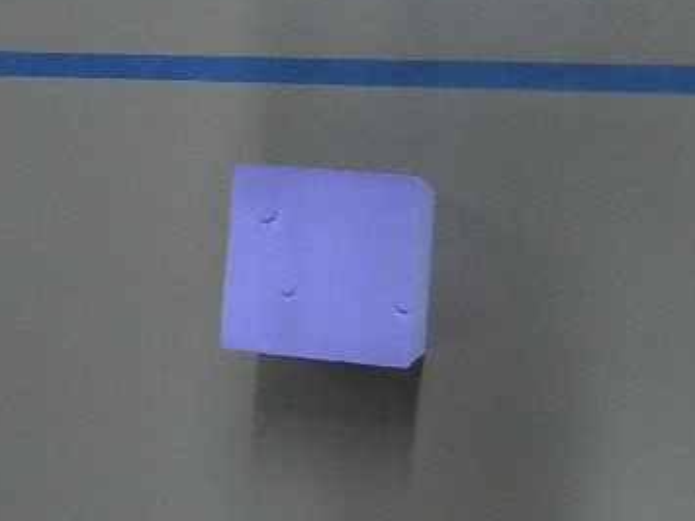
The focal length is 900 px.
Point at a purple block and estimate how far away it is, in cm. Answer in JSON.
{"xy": [331, 245], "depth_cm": 28.4}
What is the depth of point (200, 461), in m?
0.354
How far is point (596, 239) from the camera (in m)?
0.326
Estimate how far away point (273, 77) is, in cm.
35.2
